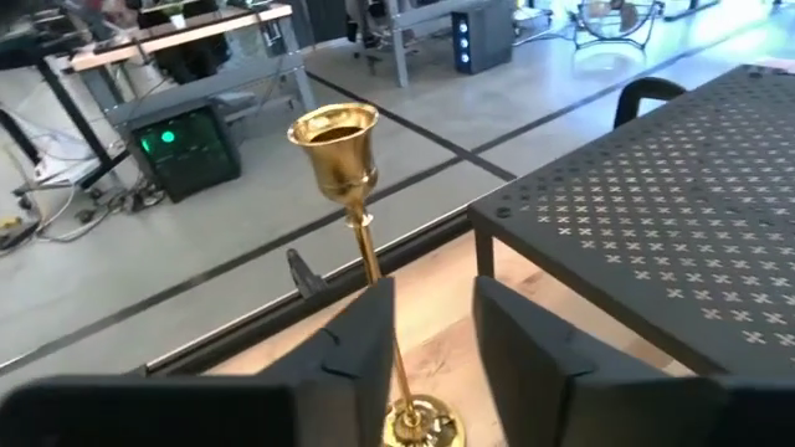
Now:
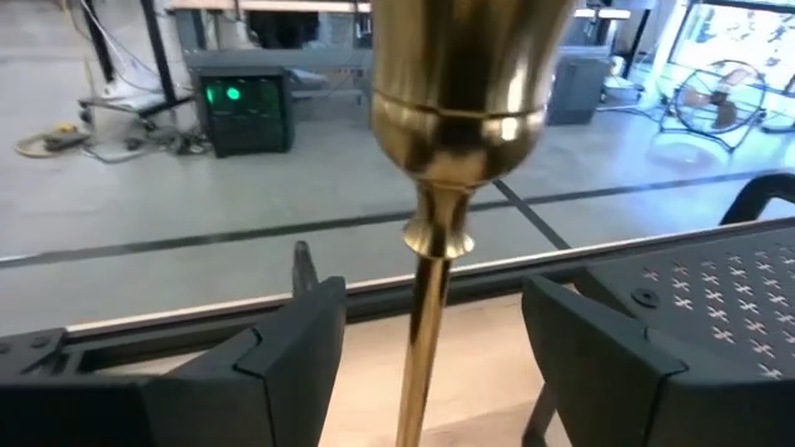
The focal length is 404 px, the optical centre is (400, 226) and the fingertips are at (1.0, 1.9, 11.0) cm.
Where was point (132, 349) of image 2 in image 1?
[191, 366]
